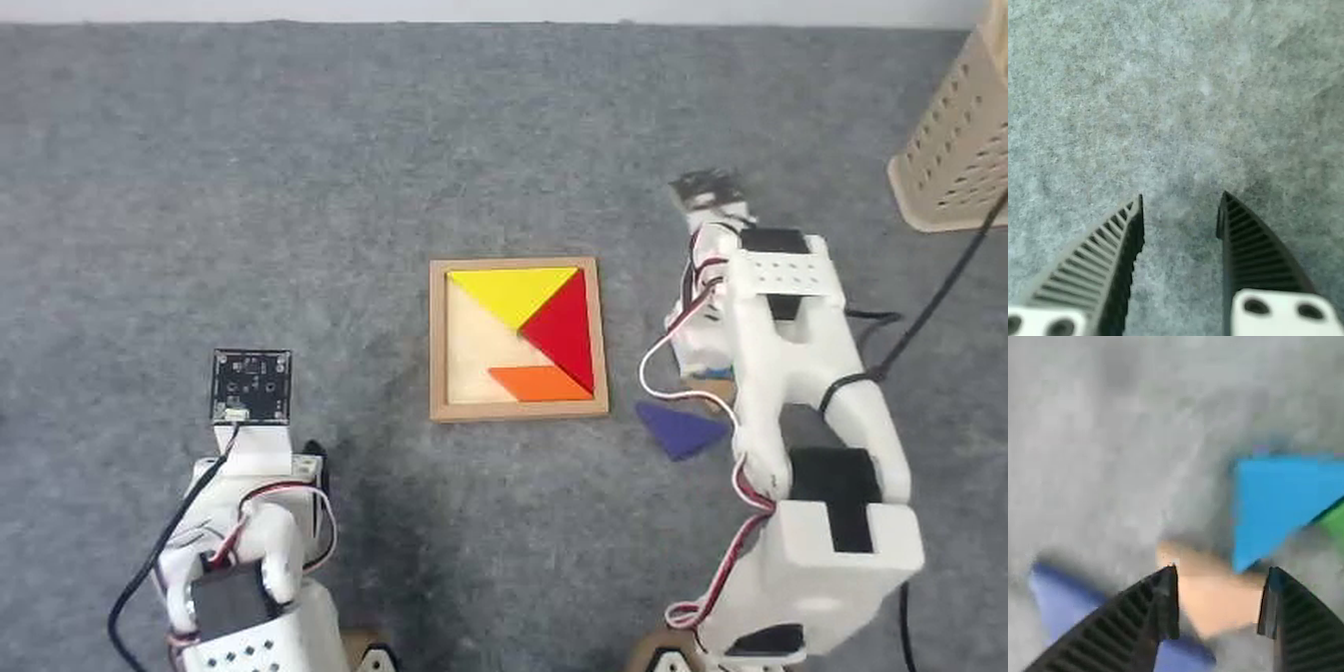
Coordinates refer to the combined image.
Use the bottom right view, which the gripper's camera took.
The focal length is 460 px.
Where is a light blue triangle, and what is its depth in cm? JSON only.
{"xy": [1285, 504], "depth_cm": 11.8}
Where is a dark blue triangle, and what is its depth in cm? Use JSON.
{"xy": [1067, 602], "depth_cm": 13.5}
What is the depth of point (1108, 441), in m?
0.123
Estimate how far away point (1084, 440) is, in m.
0.123
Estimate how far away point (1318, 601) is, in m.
0.108
